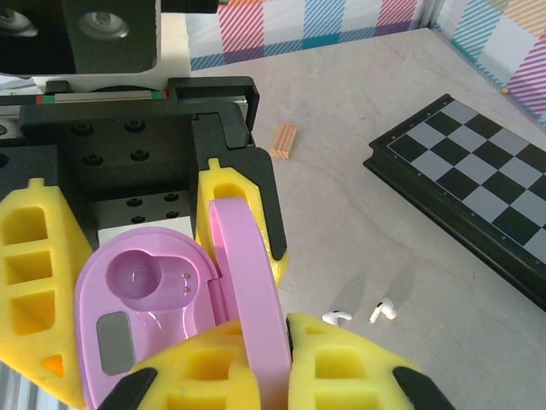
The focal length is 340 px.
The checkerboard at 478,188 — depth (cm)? 42.0 cm
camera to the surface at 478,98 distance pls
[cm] 58.2 cm
